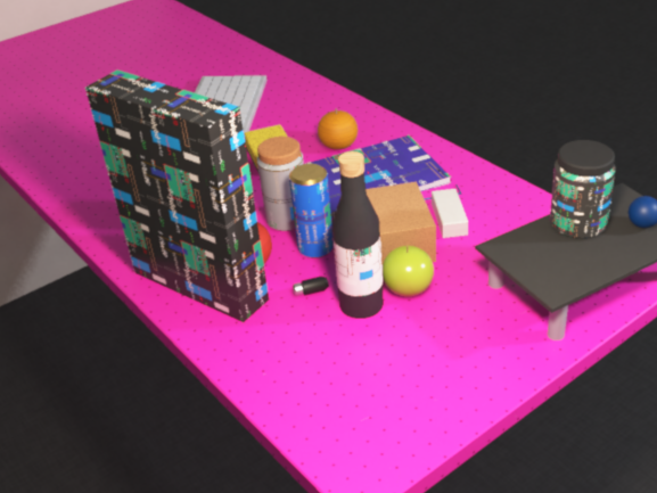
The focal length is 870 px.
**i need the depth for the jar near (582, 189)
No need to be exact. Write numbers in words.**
One thousand ninety-six millimetres.

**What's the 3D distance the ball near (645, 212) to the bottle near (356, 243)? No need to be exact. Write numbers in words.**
Three hundred eighty-three millimetres.

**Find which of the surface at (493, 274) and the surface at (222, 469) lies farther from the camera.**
The surface at (222, 469).

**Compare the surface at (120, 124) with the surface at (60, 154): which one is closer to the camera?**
The surface at (120, 124).

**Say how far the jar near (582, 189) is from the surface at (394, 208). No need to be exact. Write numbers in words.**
Two hundred seventy-one millimetres.

